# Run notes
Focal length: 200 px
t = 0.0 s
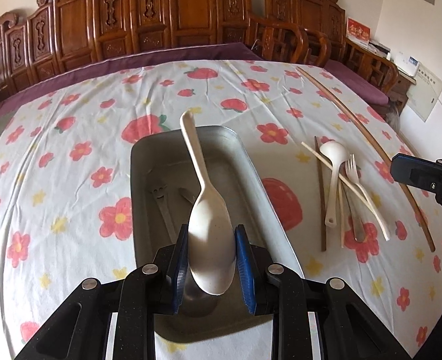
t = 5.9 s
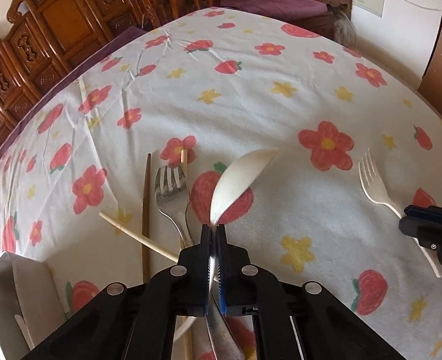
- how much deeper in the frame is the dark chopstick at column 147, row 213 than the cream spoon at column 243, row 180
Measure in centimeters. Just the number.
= 3.4
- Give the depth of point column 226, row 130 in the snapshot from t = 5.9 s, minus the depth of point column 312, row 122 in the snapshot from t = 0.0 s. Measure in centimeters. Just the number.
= -17.3
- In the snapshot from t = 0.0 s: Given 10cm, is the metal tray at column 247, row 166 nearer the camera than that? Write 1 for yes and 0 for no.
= 0
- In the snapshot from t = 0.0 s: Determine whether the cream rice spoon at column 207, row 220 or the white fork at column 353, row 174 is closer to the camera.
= cream rice spoon
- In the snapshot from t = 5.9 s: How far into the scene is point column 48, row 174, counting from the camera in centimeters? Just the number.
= 21.4
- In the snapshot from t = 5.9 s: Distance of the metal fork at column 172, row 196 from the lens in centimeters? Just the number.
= 15.1
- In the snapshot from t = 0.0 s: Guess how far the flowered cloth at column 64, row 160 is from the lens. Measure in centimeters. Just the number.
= 25.8
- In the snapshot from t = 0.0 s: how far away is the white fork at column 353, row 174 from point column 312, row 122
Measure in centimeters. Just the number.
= 13.6
